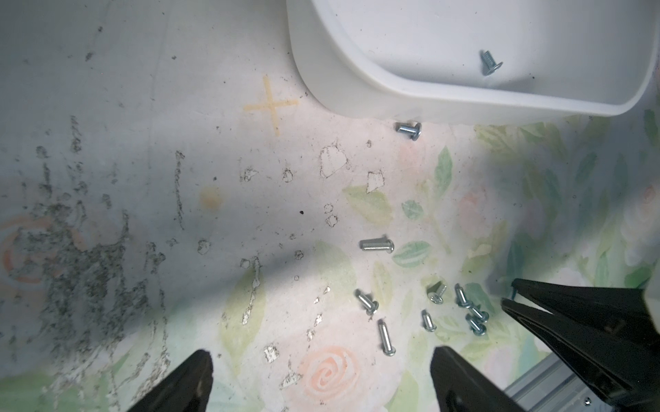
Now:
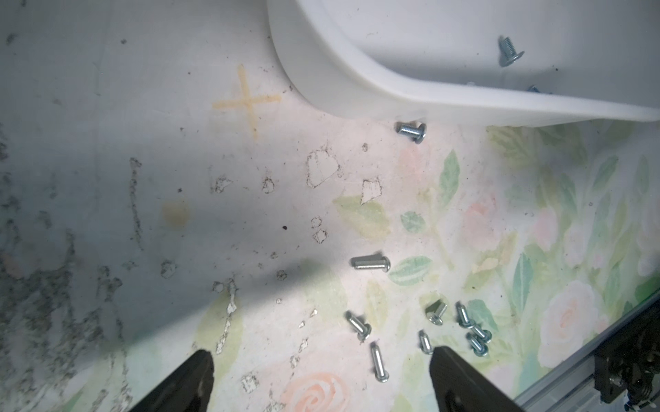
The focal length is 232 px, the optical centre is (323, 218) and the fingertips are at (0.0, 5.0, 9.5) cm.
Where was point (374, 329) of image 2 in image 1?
[381, 306]
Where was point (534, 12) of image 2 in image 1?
[509, 30]
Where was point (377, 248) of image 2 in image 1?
[382, 232]
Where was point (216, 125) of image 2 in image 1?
[245, 124]
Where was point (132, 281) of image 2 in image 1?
[174, 256]
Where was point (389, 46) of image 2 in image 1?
[388, 57]
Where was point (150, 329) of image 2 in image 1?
[187, 299]
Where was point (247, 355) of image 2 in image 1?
[269, 327]
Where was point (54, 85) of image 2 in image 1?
[120, 92]
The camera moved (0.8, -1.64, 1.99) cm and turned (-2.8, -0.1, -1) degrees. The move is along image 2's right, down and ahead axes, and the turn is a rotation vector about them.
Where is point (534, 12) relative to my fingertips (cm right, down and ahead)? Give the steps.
In image 1: (509, 30)
Lens distortion: small
With the camera's turn undone = (509, 30) rotated by (2.8, 0.1, 1) degrees = (521, 14)
Parallax in x = 521 − 534 = -13 px
Pixels from centre = 521 − 323 = 198 px
Depth = (focal length × move right − pixels from centre × move ahead) ÷ parallax = (232 × 0.8 − 198 × 1.99) ÷ (-13) = (185.6 − 394.02) ÷ (-13) = -208.42 ÷ (-13) = 16.0 cm
Right of the camera ≈ 14.5 cm
Down from the camera ≈ -13.3 cm
Offset = (right, down, depth) − fingertips = (14.5, -13.3, 16.0) − (0.0, 5.0, 9.5) = (14.5, -18.3, 6.5) cm
Between the fingers? no
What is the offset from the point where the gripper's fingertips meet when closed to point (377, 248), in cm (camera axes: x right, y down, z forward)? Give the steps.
In image 1: (382, 232)
Lens distortion: small
With the camera's turn undone = (382, 232) rotated by (2.8, 0.1, 1) degrees = (382, 222)
Parallax in y = 222 − 248 = -26 px
Pixels from centre = 222 − 218 = 4 px
Depth = (focal length × move down − pixels from centre × move ahead) ÷ parallax = (232 × (-1.64) − 4 × 1.99) ÷ (-26) = (-380.48 − 7.96) ÷ (-26) = -388.44 ÷ (-26) = 14.9 cm
Right of the camera = (x − centre x) × depth ÷ focal length = (377 − 323) × 14.9 ÷ 232 = 3.5 cm
Down from the camera = (y − centre y) × depth ÷ focal length = (248 − 218) × 14.9 ÷ 232 = 1.9 cm
Offset = (right, down, depth) − fingertips = (3.5, 1.9, 14.9) − (0.0, 5.0, 9.5) = (3.5, -3.1, 5.4) cm
Between the fingers? no
